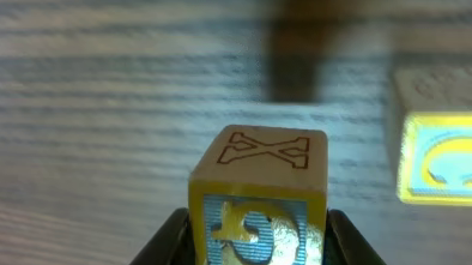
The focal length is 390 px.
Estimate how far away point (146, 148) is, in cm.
15.6
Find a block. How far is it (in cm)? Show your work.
Position in the image: (259, 174)
Endpoints: (190, 208), (325, 216)
Apparent size = √((325 − 190)² + (216 − 208)²) = 135 px
Real size ≈ 2.9 cm
Distance from the camera = focal length × real size / apparent size = 390 × 2.9 / 135 = 8.4 cm
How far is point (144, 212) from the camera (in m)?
0.173
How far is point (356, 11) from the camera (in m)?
0.120
